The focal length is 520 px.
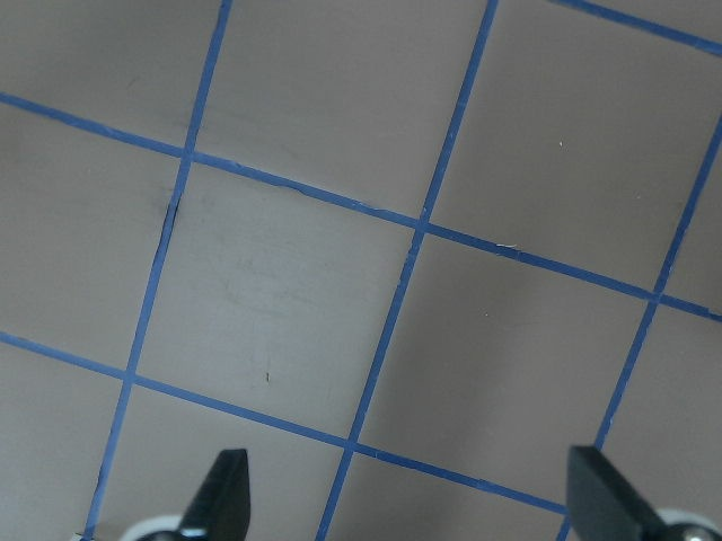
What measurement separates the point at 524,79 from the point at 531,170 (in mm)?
86

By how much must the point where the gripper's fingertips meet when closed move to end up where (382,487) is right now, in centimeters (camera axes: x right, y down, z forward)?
(0.6, 17.0, 38.5)

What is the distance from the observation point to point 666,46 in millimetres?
486

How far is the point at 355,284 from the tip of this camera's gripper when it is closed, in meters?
0.365

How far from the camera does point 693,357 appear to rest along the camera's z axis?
0.519 meters

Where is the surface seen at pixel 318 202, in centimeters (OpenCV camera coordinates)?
(-4.7, -6.6, 51.4)

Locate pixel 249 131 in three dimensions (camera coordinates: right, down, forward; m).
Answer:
(-0.113, -0.135, 0.509)

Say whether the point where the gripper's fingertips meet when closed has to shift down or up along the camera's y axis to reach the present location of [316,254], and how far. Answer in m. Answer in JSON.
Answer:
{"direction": "up", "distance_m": 0.074}

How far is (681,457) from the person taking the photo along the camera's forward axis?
531 mm

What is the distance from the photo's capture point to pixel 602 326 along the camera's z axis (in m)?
0.518

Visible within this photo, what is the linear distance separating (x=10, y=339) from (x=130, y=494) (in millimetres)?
205

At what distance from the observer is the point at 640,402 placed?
0.526 meters

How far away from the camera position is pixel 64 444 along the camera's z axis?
55.2cm

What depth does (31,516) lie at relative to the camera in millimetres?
563

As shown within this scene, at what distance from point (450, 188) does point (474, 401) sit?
0.217 meters

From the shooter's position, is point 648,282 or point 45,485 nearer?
point 648,282

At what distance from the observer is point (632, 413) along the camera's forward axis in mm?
527

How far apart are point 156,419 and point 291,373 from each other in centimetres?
15.2

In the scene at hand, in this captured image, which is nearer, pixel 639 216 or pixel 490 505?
pixel 639 216

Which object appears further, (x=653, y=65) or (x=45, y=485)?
(x=45, y=485)

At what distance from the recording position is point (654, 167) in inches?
19.64

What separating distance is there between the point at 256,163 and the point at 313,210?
71 millimetres

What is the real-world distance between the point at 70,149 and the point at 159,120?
0.095 m

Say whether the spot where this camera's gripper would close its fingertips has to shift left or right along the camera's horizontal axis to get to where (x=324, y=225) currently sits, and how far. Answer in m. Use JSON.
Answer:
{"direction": "left", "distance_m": 0.053}

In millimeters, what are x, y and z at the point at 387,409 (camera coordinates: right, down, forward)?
(22, 144, 536)
